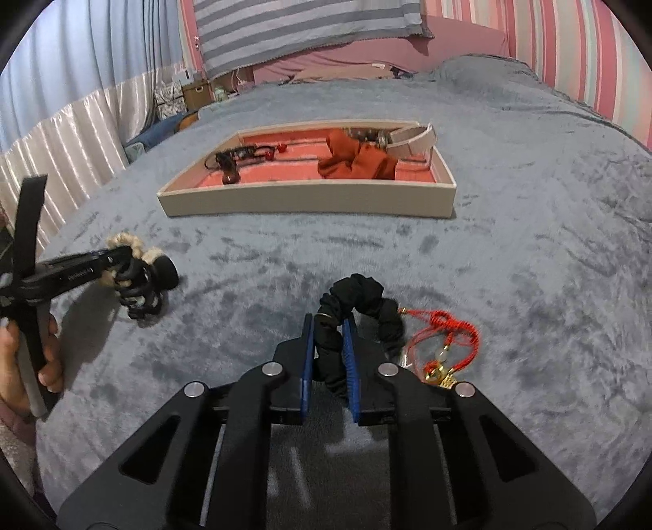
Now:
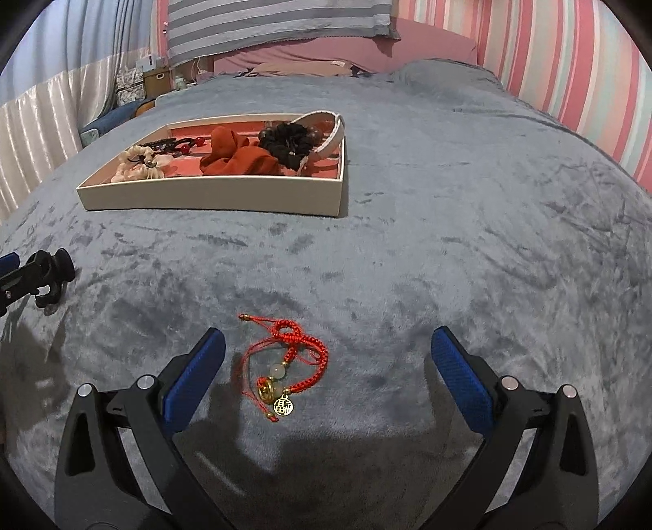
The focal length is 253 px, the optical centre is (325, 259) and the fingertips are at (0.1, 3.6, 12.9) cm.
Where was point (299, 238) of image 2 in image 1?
[426, 238]
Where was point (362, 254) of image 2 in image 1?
[480, 250]
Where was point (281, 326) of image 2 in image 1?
[436, 316]
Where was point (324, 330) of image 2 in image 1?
[470, 317]
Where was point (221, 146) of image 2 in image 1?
[341, 150]
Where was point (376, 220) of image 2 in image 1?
[481, 221]
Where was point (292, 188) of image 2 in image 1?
[415, 192]
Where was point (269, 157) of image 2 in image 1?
[389, 161]
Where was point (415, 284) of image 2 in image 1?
[524, 274]
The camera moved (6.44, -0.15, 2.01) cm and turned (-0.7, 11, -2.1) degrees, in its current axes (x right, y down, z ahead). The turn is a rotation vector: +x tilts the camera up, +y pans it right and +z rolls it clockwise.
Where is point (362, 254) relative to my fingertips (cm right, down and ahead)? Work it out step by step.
Match in image 1: (480, 250)
Lens distortion: too large to triangulate
Depth by eye ≈ 18.1 cm
Right of the camera = (x - centre x) × depth / focal length = (362 - 325) × 18.1 / 253 = 2.6 cm
Down from the camera = (y - centre y) × depth / focal length = (254 - 259) × 18.1 / 253 = -0.4 cm
Offset = (right, down, depth) - fingertips = (2.6, -0.4, 18.1) - (0.1, 3.6, 12.9) = (2.5, -4.0, 5.2) cm
If I closed now, would that point be between the fingertips? no
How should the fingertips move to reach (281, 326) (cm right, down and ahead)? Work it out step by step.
Match in image 1: (436, 316)
Lens distortion: too large to triangulate
Depth by eye ≈ 13.8 cm
Right of the camera ≈ -2.5 cm
Down from the camera ≈ 3.8 cm
Offset = (right, down, depth) - fingertips = (-2.5, 3.8, 13.8) - (0.1, 3.6, 12.9) = (-2.6, 0.2, 0.9) cm
If I closed now, would that point be between the fingertips? maybe
